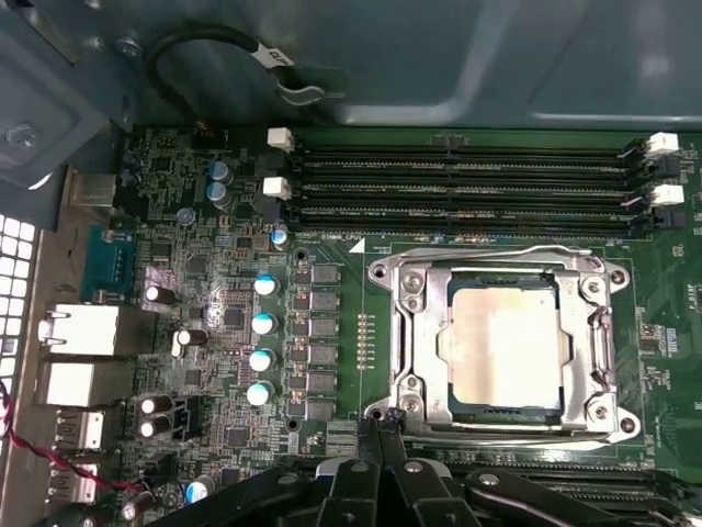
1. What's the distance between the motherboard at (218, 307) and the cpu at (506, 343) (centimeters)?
~11.3 cm.
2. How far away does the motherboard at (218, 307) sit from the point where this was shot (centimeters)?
~17.7 cm.
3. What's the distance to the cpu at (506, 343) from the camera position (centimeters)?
~16.2 cm.
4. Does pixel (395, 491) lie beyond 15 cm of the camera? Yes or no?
No.
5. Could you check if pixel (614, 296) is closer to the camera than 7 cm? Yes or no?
No.
